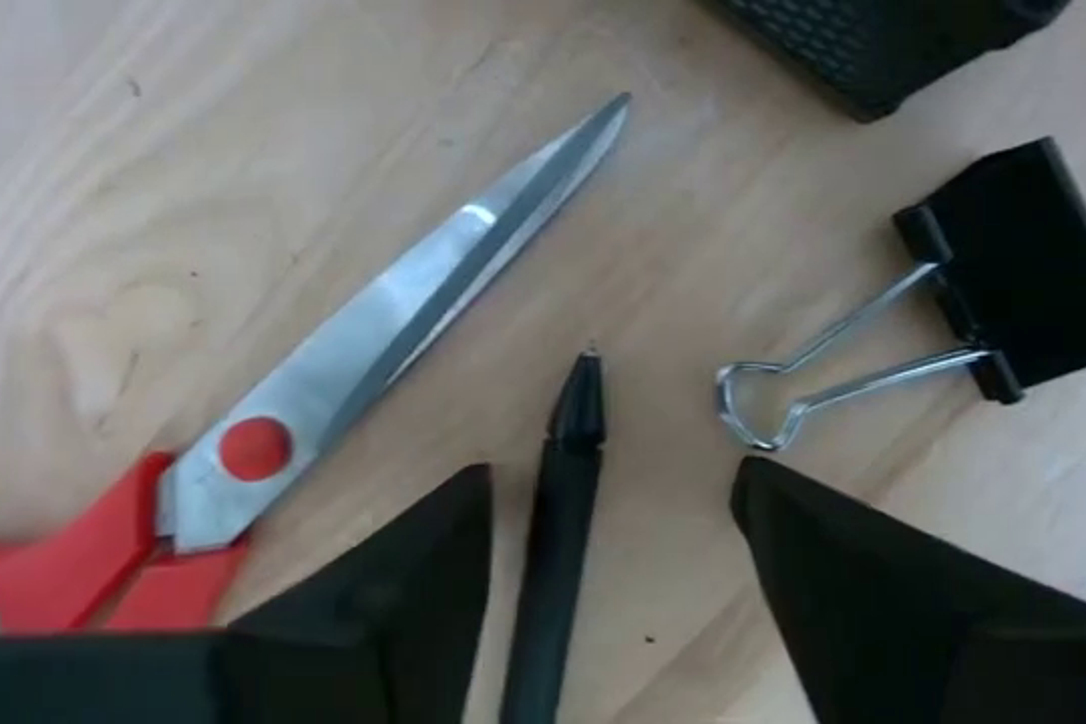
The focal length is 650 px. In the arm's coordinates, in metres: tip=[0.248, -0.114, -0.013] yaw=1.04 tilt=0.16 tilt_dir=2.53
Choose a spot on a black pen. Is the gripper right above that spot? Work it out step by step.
Black pen: pixel (560, 525)
Spot straight below the gripper: (614, 481)
Error right in the picture ≈ -0.008 m
Error up in the picture ≈ -0.004 m
Picture right, in the arm's axes = (cos(yaw), sin(yaw)) = (cos(1.04), sin(1.04)) = (0.506, 0.862)
Picture up, in the arm's axes = (-sin(yaw), cos(yaw)) = (-0.862, 0.506)
Move = error right × picture right + error up × picture up = -0.008 × (0.506, 0.862) + (-0.004) × (-0.862, 0.506) = (-0.001, -0.009) m
Goal = tip + move = (0.248, -0.114) + (-0.001, -0.009) = (0.247, -0.123) m
Length of the move = √((-0.001)² + (-0.009)²) = 0.009 m
Lined up (within 0.02 m)? 0.009 < 0.02, so yes
